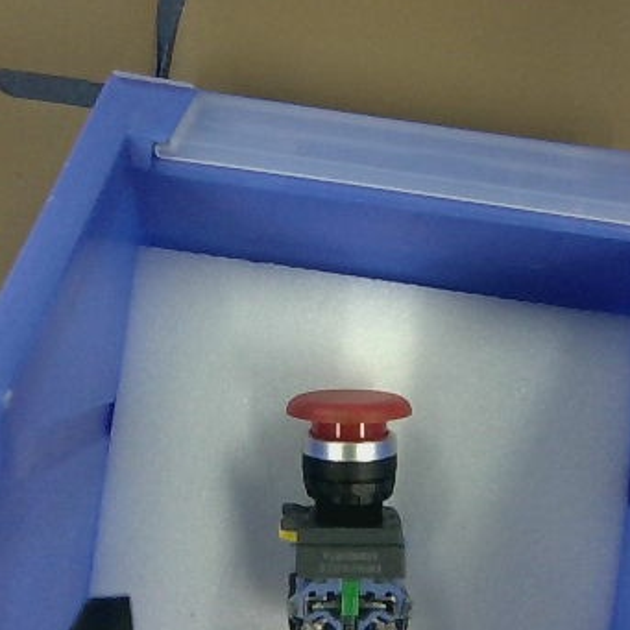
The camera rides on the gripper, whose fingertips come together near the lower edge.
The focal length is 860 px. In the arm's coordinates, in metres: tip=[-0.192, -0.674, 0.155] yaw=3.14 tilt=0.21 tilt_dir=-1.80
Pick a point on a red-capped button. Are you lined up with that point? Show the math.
Red-capped button: at (346, 508)
Where the gripper would land: (356, 534)
Offset right in the image ~ -0.003 m
Offset up in the image ~ 0.007 m
Image right, in the arm's axes = (cos(yaw), sin(yaw)) = (cos(3.14), sin(3.14)) = (-1.000, 0.002)
Image up, in the arm's axes = (-sin(yaw), cos(yaw)) = (-0.002, -1.000)
Move = offset right * image right + offset up * image up = -0.003 * (-1.000, 0.002) + 0.007 * (-0.002, -1.000) = (0.003, -0.007) m
New position = tip + move = (-0.192, -0.674) + (0.003, -0.007) = (-0.189, -0.681) m
Length of the move = sqrt(0.003**2 + (-0.007)**2) = 0.008 m
Lined up (within 0.02 m)? 0.008 < 0.02, so yes
